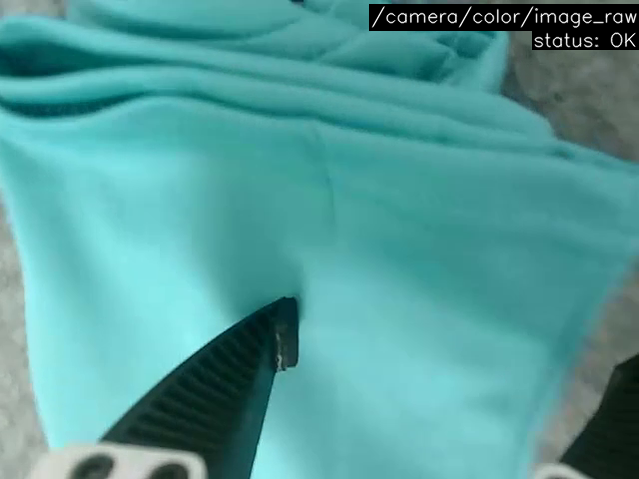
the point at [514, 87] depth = 11 centimeters
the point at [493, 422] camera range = 13 centimeters
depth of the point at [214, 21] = 12 centimeters
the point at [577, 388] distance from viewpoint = 13 centimeters
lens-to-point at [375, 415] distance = 14 centimeters
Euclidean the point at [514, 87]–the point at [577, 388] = 9 centimeters
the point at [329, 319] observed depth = 13 centimeters
